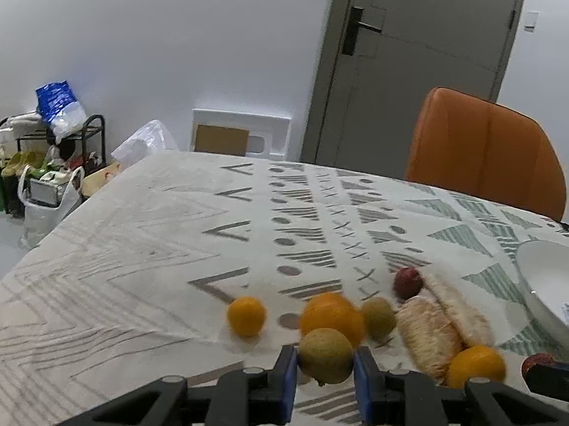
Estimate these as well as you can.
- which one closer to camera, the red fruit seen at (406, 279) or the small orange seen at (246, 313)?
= small orange
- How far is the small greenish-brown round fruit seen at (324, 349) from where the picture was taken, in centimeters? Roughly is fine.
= 14
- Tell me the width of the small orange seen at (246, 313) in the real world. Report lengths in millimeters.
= 25
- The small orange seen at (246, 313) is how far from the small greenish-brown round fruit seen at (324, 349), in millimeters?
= 99
